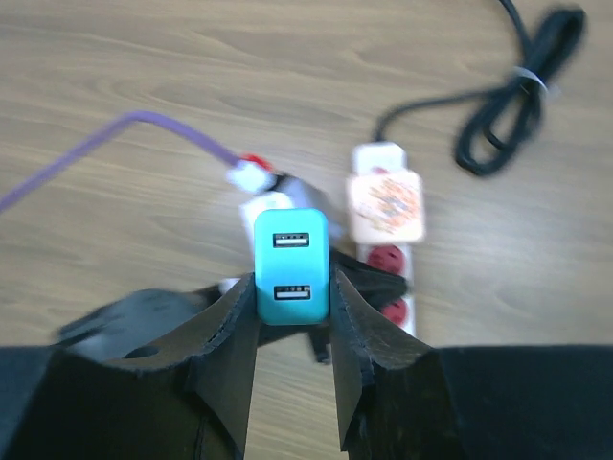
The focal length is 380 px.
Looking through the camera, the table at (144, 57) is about 43.0 centimetres away.
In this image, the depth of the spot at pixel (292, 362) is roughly 39.0 centimetres.
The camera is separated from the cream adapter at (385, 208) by 28.8 centimetres.
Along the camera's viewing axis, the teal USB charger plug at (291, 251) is 13.0 centimetres out.
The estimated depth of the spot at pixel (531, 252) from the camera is 35.3 centimetres.
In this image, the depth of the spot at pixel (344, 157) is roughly 38.7 centimetres.
